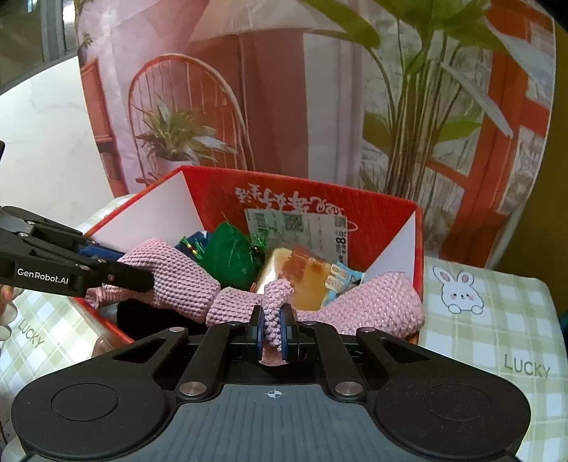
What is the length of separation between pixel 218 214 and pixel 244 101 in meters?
0.229

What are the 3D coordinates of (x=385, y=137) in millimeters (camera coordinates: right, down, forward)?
(186, -183, 383)

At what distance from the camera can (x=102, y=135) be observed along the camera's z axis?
742mm

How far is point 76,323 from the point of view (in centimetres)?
29.5

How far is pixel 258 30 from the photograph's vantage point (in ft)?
1.073

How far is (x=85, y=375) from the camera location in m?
0.050

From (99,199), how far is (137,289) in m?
1.131

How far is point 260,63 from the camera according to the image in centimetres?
36.9

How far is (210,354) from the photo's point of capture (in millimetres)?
72

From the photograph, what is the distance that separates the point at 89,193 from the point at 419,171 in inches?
49.10

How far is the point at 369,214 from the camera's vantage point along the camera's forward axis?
0.269 meters

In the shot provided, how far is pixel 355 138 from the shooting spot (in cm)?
40.8

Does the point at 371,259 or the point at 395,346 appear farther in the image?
the point at 371,259

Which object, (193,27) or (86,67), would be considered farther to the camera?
(86,67)

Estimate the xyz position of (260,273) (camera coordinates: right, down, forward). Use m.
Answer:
(-0.013, 0.026, 0.263)

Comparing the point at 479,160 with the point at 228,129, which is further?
the point at 228,129

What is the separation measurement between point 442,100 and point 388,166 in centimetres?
15.6

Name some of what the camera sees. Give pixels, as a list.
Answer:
- checked worktop [497, 320]
